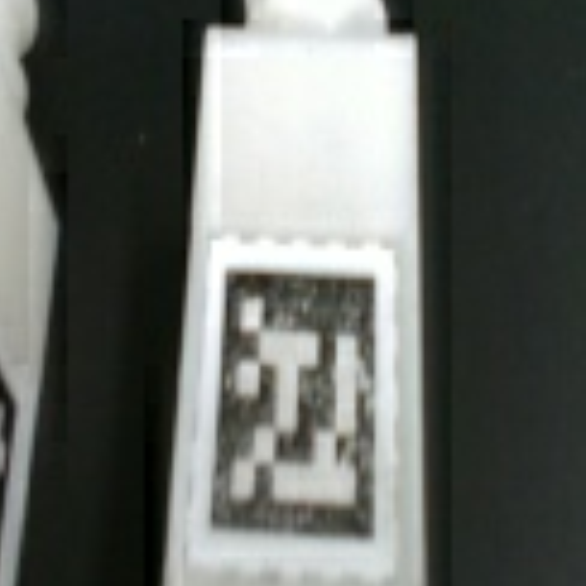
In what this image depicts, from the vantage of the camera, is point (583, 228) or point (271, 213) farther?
point (583, 228)

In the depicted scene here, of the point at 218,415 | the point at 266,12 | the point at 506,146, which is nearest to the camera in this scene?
the point at 218,415

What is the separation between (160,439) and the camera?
12.7 cm

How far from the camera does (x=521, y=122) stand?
0.14 meters

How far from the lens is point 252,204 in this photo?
103 millimetres

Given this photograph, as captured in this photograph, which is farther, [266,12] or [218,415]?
[266,12]

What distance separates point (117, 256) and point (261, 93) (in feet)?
0.13

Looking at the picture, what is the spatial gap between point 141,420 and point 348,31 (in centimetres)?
5.0

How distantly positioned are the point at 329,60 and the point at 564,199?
0.05 m

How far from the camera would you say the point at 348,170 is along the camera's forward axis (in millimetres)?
105

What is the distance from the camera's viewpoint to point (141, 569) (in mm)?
121

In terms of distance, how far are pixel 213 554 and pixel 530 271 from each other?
72 mm

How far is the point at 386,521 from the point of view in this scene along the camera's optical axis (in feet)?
0.29

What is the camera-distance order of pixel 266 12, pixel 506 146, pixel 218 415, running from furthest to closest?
pixel 506 146 > pixel 266 12 > pixel 218 415

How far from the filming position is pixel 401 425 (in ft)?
0.30

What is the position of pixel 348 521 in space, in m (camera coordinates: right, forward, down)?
(0.007, 0.090, 0.015)

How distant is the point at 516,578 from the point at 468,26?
0.208 ft

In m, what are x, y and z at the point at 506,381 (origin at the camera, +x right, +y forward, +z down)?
(0.036, 0.129, 0.009)

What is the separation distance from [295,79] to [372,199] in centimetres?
1.6

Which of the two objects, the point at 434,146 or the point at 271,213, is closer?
the point at 271,213

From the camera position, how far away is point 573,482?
123 mm

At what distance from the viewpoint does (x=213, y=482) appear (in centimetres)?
9.1

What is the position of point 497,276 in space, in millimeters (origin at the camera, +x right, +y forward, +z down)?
(36, 134, -2)
